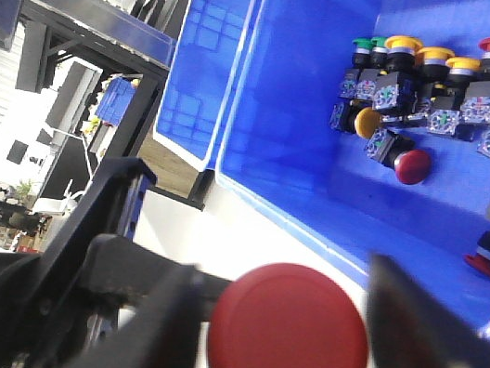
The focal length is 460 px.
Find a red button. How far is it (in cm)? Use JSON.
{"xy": [288, 332], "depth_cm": 10.6}
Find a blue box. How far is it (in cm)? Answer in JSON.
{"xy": [286, 95], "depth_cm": 58.0}
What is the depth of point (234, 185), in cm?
50.4
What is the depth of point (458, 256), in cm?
41.5
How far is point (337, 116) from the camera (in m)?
0.590
